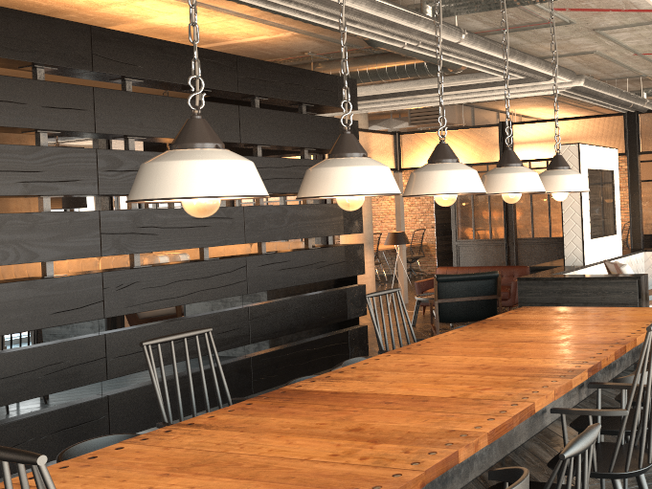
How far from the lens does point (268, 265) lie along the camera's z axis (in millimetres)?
6739

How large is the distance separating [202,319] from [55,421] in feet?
3.92

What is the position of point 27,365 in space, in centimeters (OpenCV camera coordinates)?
(-160, 67, 523)

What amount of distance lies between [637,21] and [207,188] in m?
5.62

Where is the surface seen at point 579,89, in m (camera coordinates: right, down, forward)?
(2.65, -1.66, 8.15)

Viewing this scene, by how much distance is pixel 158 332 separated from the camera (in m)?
5.92

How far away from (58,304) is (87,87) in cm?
134

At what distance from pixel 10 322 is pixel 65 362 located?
425mm

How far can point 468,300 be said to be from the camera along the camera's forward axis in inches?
337

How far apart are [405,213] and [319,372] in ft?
37.6

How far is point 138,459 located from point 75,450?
1.91 feet

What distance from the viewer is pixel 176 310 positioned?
20.1ft

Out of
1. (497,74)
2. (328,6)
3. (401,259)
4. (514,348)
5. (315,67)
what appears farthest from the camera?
(401,259)

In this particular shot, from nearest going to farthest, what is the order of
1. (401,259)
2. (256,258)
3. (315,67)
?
(256,258), (315,67), (401,259)

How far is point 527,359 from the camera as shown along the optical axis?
11.7ft

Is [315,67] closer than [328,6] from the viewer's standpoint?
No

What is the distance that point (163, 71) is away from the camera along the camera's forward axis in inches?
235

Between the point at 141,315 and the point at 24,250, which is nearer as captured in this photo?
the point at 24,250

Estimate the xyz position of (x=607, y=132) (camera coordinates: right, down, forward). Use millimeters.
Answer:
(3880, -1575, 10668)

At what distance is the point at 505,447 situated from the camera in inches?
106

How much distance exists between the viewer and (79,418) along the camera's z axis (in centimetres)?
548

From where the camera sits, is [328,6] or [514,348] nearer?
[514,348]

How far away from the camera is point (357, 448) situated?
8.22 ft
